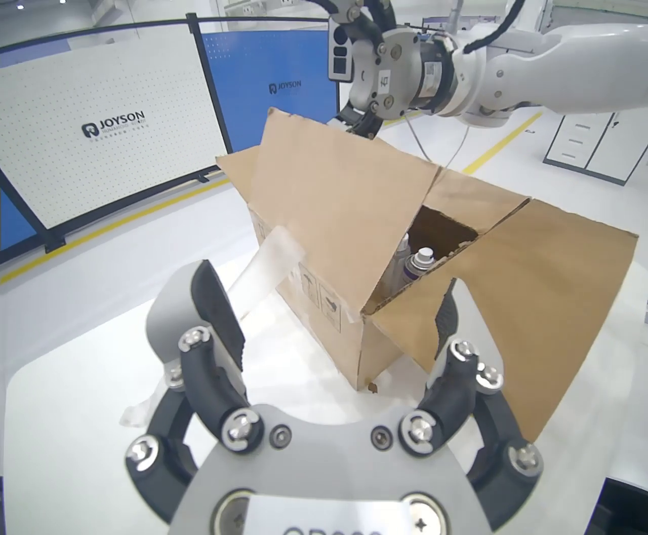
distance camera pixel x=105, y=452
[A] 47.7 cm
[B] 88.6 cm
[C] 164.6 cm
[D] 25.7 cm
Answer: D
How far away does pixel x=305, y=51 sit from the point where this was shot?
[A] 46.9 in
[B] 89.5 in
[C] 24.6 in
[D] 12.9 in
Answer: B
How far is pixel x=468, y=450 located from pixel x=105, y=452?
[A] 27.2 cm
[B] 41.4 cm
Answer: B
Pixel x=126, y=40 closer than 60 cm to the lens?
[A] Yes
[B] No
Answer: B
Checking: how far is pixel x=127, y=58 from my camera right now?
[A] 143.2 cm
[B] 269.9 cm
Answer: A
